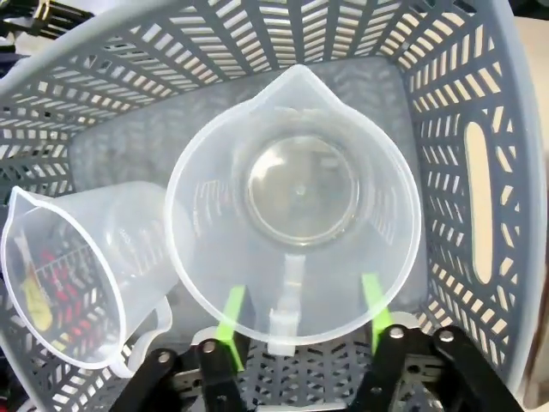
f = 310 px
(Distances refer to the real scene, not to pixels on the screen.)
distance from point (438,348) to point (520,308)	2.2 inches.
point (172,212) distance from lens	4.3 inches.
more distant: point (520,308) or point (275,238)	Point (275,238).
